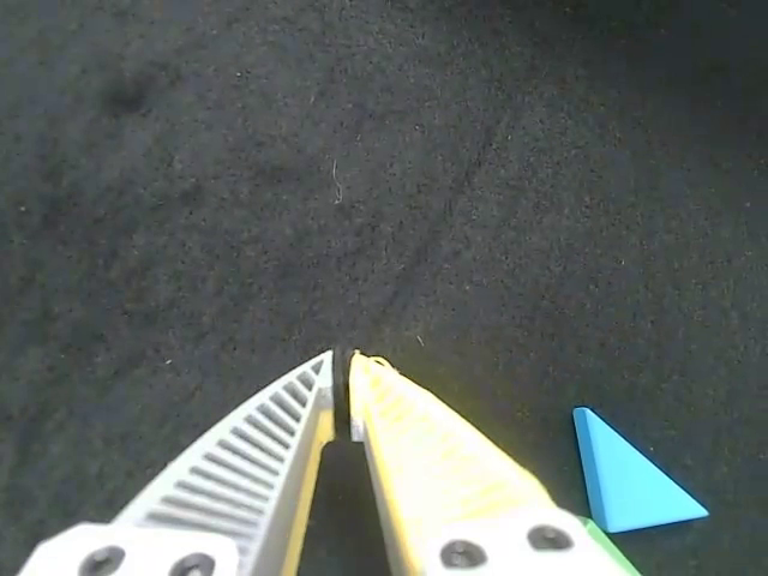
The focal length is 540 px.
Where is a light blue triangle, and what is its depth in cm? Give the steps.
Location: (625, 481)
Edges: (593, 518), (646, 456)
Size in the image = sqrt((646 - 593)^2 + (518 - 456)^2) = 82 px
True size: about 2.3 cm
Distance from the camera = focal length * true size / size in the image = 540 * 2.3 / 82 = 15.1 cm
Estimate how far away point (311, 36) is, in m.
0.180
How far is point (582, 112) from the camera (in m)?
0.193
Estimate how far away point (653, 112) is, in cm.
19.9
